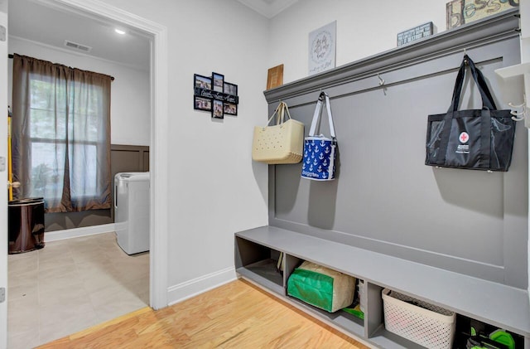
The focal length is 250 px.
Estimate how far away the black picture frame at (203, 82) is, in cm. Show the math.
Endpoints: (193, 81), (212, 81)
Real span ≈ 15.2 cm
Apparent span = 212 − 193 = 19 px
Distance = focal length × real span ÷ apparent span = 250 × 15.2 ÷ 19 = 200.0 cm
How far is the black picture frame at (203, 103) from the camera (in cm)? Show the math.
Endpoints: (193, 103), (212, 103)
Real span ≈ 15.3 cm
Apparent span = 212 − 193 = 19 px
Distance = focal length × real span ÷ apparent span = 250 × 15.3 ÷ 19 = 201.3 cm
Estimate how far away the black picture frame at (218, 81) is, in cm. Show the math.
Endpoints: (218, 73), (218, 92)
Real span ≈ 16.2 cm
Apparent span = 92 − 73 = 19 px
Distance = focal length × real span ÷ apparent span = 250 × 16.2 ÷ 19 = 213.2 cm
